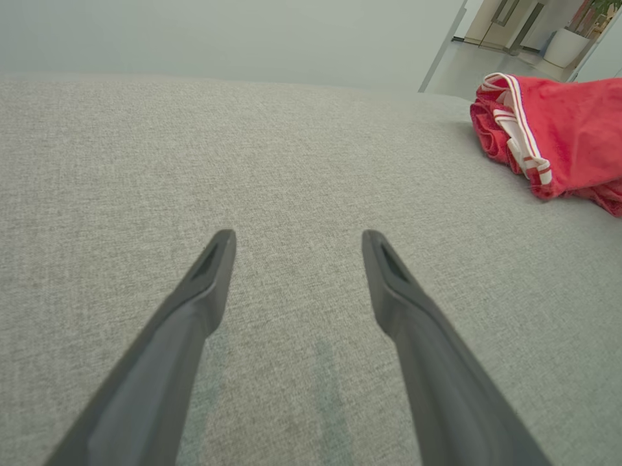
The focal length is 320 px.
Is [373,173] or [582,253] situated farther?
[582,253]

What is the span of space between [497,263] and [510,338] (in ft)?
0.181

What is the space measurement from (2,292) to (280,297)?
112 mm

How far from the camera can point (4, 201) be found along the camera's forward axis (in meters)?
0.135

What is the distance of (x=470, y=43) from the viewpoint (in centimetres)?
296.7

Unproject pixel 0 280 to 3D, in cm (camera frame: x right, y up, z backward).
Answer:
(-12.3, -1.9, -11.3)

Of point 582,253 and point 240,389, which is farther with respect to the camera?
point 582,253

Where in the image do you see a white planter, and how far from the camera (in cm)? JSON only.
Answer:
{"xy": [566, 46], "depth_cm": 318.6}

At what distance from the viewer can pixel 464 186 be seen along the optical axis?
277mm

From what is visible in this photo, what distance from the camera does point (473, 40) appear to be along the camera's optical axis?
9.425ft

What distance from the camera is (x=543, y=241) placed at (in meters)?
0.261

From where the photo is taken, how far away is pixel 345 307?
0.517 feet

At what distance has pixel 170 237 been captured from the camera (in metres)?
0.151

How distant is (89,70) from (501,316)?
65.0 centimetres

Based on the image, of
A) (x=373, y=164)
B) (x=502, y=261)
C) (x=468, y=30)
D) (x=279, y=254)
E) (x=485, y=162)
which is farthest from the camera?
(x=468, y=30)

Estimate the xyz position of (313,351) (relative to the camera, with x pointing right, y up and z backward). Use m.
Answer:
(0.001, -0.052, -0.139)

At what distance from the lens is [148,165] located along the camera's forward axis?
18.0cm

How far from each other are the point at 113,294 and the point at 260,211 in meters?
0.085
